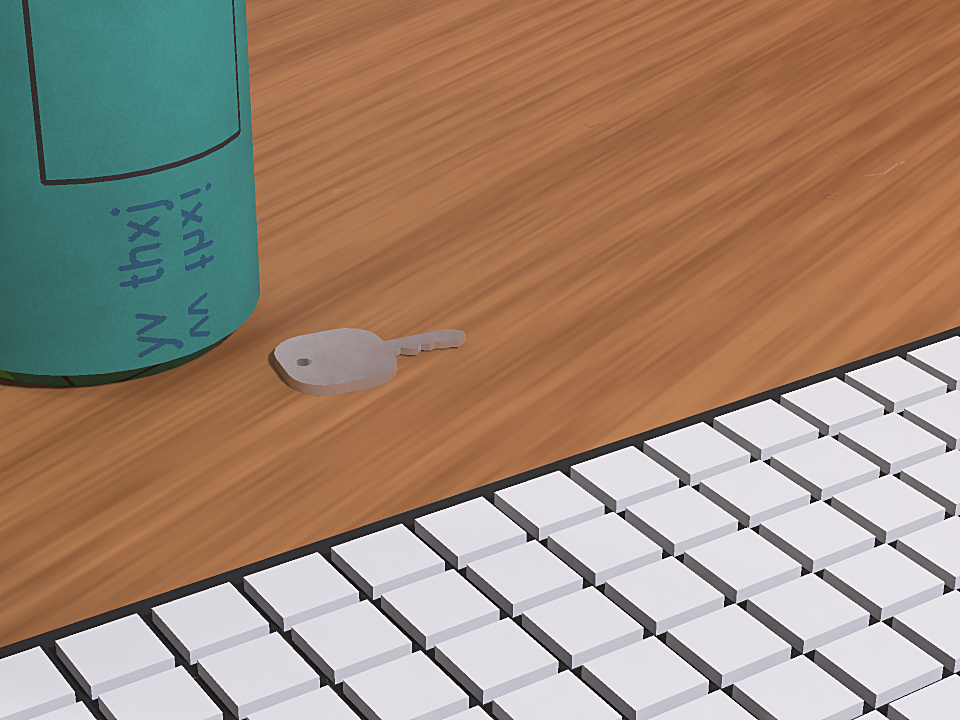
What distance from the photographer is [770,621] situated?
0.37 meters

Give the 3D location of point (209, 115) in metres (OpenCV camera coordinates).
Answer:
(-0.063, -0.057, 0.468)

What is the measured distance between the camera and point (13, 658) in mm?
360

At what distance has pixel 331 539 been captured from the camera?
15.77 inches

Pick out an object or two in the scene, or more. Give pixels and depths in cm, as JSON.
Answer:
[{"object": "key", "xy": [350, 358], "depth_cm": 49.2}]

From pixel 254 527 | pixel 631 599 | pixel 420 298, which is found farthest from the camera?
pixel 420 298

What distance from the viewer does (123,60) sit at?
1.463 ft

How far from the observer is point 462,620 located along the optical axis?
371 mm

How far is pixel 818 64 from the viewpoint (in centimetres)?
69.2

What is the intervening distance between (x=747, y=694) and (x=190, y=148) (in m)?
0.19

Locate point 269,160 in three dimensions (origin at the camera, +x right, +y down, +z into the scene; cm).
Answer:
(-6.4, -6.0, 61.2)

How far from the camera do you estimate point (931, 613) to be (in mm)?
374

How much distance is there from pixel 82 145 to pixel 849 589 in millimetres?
196

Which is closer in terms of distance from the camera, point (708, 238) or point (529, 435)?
point (529, 435)

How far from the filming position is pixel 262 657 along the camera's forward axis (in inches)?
14.20

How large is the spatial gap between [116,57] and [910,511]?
0.20 m

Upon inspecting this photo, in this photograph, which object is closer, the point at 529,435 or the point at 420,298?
the point at 529,435

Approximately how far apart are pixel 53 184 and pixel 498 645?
16.2 centimetres
